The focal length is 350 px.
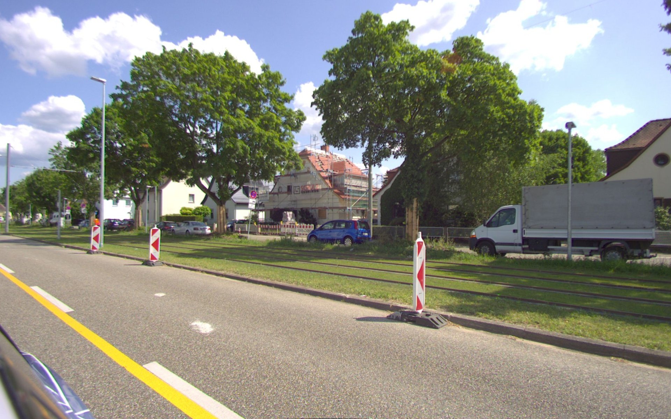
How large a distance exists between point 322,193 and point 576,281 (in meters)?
31.3

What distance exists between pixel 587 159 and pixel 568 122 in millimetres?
33660

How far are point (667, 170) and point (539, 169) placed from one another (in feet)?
25.9

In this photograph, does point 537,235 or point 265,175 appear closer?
point 537,235

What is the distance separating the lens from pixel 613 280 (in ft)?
28.4

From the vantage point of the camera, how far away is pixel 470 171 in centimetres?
2189

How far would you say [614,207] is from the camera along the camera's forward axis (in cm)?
1151

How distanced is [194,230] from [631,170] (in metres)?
31.8

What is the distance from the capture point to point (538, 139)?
13852 millimetres

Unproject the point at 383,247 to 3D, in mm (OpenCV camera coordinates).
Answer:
(2425, 1706, 15748)

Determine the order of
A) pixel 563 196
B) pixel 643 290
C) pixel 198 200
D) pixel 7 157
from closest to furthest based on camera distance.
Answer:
pixel 643 290, pixel 563 196, pixel 7 157, pixel 198 200

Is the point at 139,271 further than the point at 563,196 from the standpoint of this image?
No

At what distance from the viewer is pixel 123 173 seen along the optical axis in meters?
36.9

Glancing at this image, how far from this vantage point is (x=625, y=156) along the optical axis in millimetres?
23245

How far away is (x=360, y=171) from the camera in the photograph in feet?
155

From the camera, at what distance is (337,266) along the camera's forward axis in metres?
11.4

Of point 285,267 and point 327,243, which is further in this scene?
point 327,243

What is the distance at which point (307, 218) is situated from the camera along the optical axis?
38042mm

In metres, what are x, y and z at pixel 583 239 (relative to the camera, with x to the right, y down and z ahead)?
(8.68, 1.04, 11.98)

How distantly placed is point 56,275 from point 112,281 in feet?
6.64

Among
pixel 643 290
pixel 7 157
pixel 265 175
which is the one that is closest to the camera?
pixel 643 290

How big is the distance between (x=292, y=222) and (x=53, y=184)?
47.7 m

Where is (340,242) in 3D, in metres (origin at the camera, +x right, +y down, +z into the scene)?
(0.54, 1.83, 19.15)
